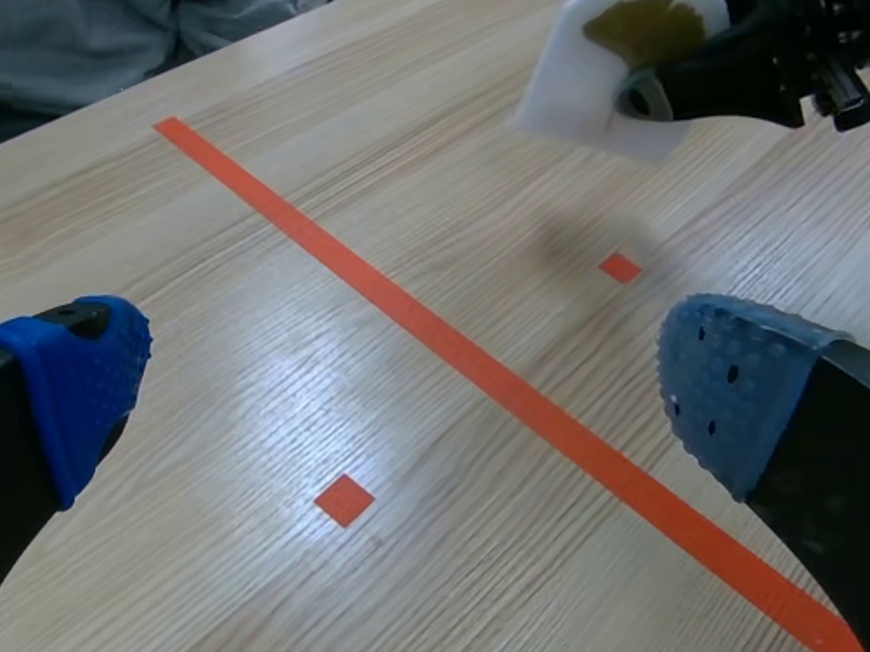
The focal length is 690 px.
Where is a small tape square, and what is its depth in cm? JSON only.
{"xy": [347, 500], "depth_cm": 31.1}
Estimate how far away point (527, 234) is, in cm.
42.5
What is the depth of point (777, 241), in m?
0.414
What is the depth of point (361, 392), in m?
0.350
